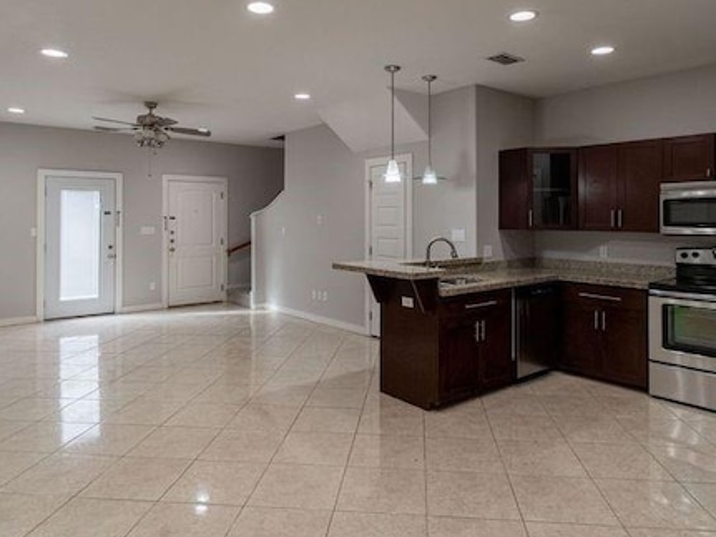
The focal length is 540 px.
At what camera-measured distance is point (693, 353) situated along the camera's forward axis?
4051 mm

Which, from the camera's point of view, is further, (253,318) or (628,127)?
(253,318)

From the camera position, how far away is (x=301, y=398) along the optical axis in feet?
14.6

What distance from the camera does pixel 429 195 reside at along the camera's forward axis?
5.63m

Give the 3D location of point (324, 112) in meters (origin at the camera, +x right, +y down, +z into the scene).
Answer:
(-0.39, -1.83, 6.22)

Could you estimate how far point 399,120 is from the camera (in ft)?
18.2

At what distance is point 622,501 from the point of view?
9.14 ft

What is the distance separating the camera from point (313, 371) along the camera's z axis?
519cm

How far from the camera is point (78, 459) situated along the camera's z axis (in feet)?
11.0

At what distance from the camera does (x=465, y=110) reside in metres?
5.15

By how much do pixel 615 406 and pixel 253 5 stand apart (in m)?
3.85

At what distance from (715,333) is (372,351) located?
319 cm

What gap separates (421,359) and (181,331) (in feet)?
13.2

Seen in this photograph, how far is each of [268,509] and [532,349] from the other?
2872mm

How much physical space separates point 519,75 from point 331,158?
9.84ft

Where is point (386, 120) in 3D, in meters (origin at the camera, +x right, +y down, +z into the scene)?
(0.30, -1.59, 5.70)

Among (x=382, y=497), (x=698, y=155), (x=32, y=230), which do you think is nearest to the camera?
(x=382, y=497)

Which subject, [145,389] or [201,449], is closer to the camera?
[201,449]

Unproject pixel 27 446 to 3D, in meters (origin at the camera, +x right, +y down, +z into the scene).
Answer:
(-2.10, 1.12, 3.56)

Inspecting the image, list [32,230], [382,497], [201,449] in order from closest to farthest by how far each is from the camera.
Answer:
[382,497], [201,449], [32,230]

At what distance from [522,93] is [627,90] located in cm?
98

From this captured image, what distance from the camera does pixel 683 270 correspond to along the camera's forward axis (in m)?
4.57
